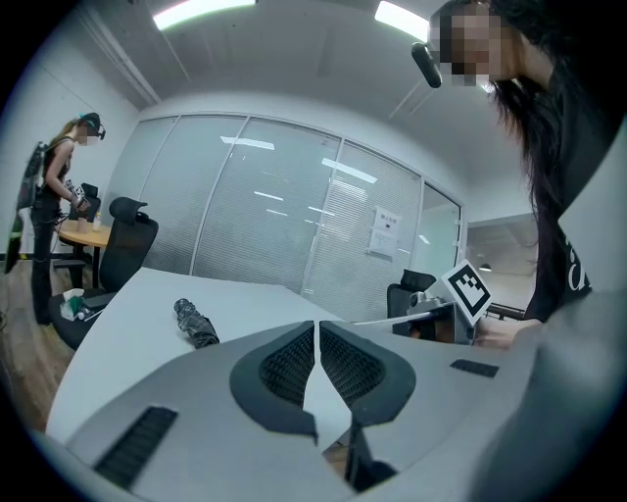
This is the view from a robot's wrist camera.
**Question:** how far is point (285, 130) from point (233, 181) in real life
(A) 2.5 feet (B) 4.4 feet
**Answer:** (A)

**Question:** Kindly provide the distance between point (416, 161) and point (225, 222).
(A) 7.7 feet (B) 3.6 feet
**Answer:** (A)

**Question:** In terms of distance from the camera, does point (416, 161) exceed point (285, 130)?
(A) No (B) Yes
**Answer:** (B)

